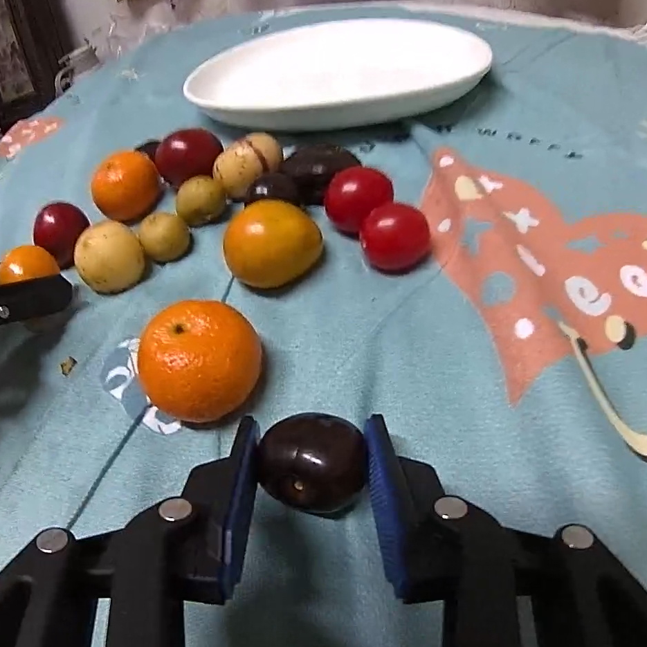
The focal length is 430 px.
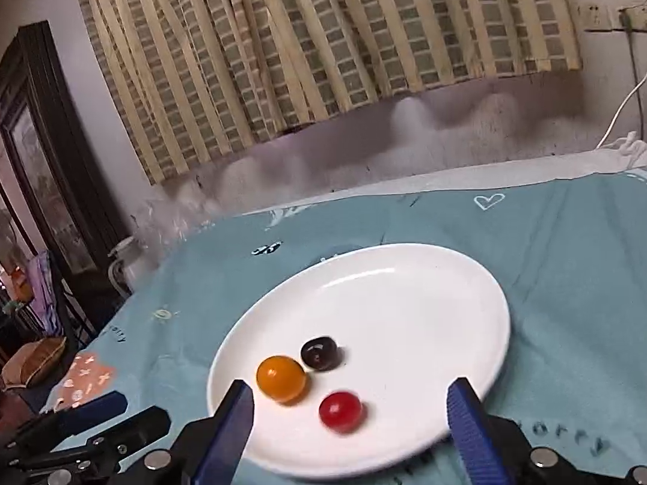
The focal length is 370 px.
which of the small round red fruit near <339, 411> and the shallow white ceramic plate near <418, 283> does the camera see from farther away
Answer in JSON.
{"estimate": "shallow white ceramic plate"}

